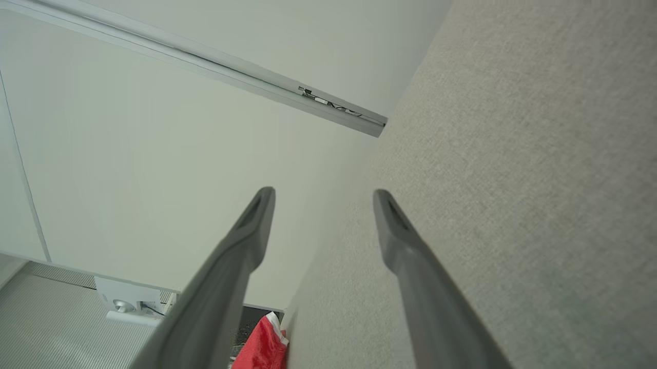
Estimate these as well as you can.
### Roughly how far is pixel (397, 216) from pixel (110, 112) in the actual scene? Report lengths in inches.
34.0 inches.

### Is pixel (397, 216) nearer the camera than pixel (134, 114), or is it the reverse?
Pixel (397, 216).

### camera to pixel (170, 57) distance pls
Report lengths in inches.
23.4 inches.

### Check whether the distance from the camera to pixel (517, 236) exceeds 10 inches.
No.

